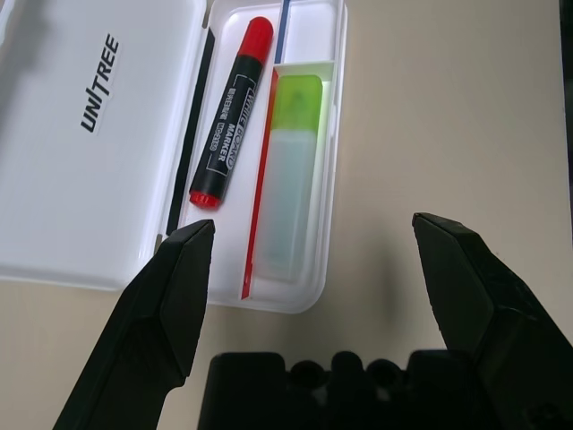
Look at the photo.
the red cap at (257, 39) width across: 1.6 cm
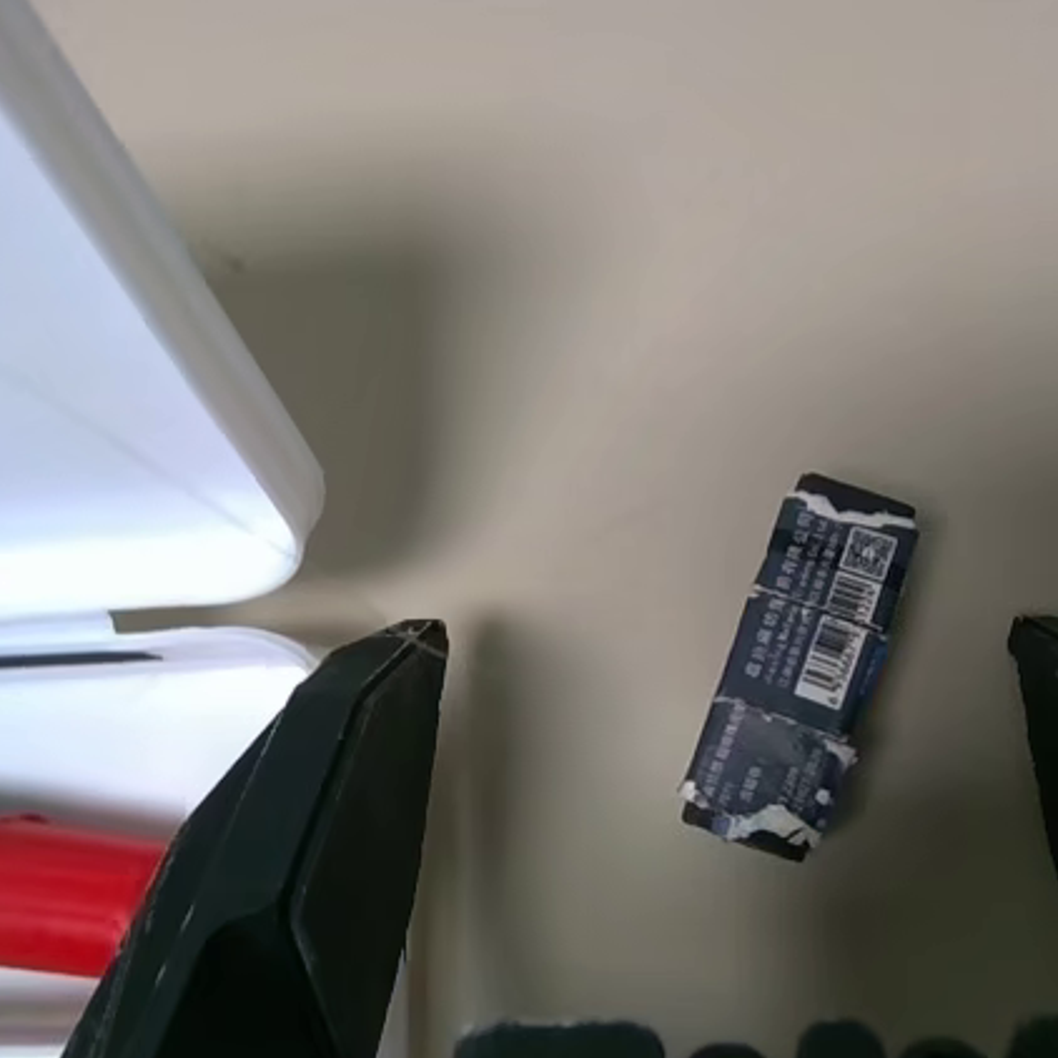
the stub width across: 1.7 cm
